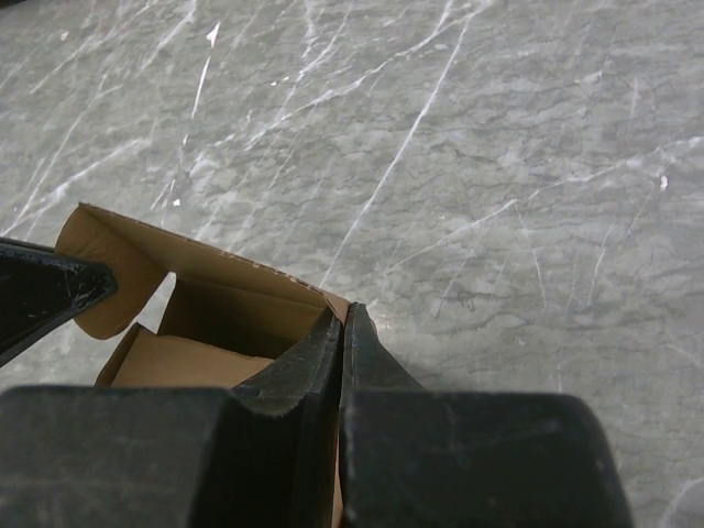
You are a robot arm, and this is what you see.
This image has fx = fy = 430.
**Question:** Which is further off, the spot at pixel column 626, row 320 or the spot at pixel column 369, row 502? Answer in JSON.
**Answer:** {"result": "spot at pixel column 626, row 320"}

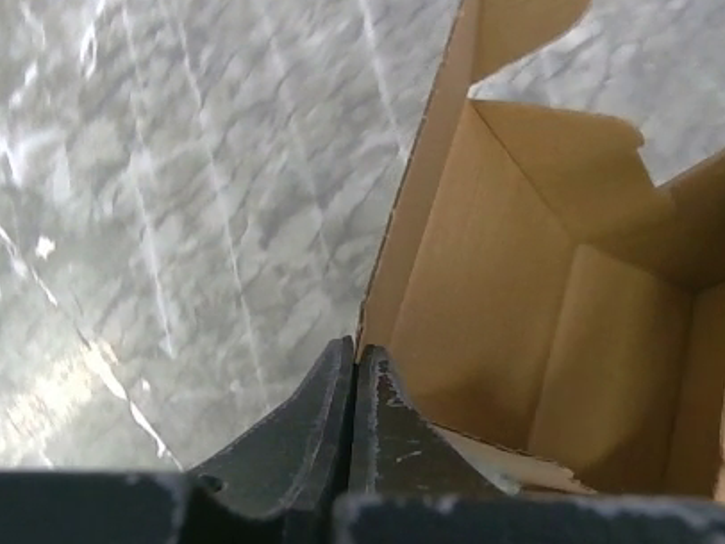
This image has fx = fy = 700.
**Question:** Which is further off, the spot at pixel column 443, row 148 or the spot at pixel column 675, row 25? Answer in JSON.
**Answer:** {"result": "spot at pixel column 675, row 25"}

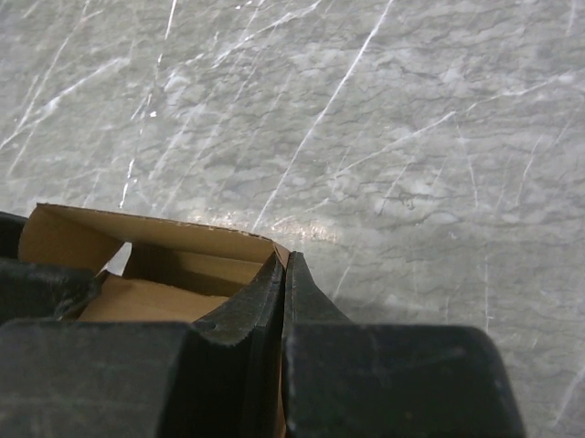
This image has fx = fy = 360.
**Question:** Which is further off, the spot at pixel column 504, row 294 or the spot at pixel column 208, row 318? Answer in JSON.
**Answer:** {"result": "spot at pixel column 504, row 294"}

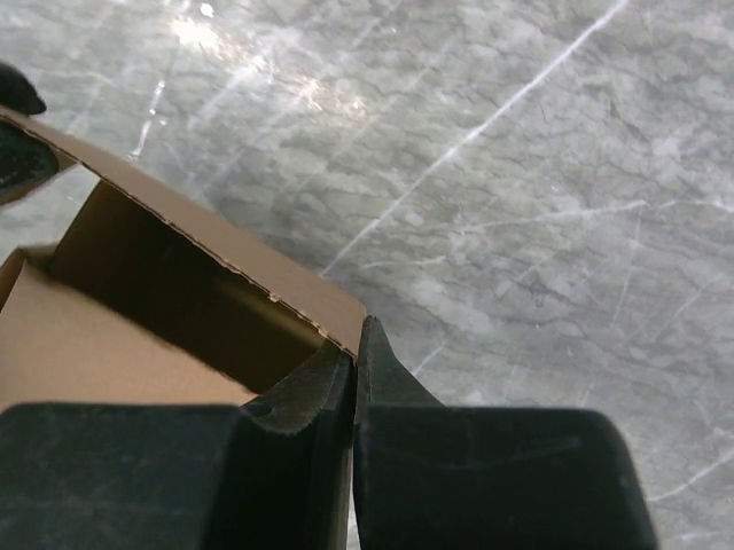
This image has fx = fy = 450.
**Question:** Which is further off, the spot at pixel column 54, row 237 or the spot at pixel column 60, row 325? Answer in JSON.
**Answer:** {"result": "spot at pixel column 54, row 237"}

